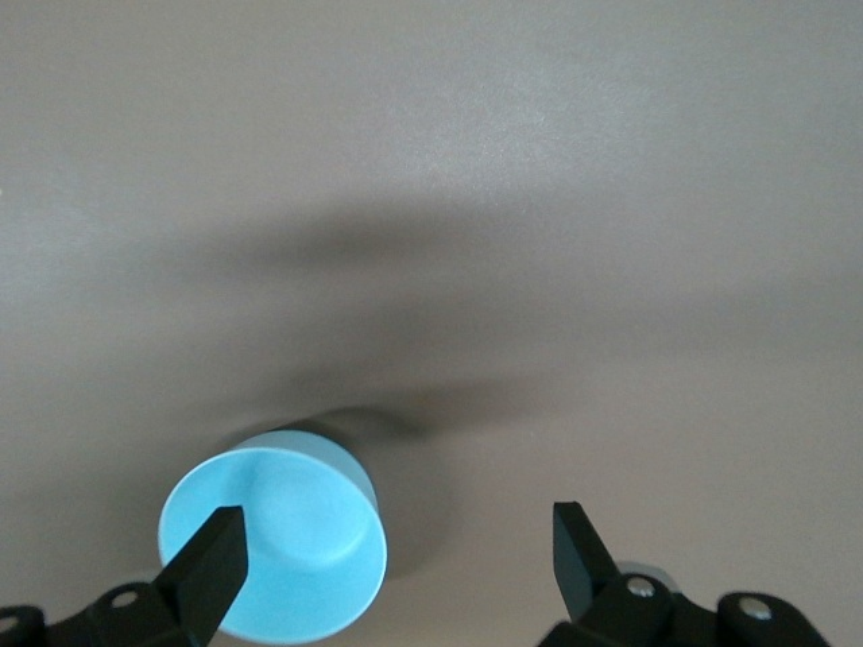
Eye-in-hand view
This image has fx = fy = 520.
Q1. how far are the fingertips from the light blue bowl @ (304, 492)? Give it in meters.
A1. 0.171 metres

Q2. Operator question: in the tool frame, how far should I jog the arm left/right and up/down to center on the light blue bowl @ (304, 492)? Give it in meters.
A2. left 0.067 metres, down 0.059 metres

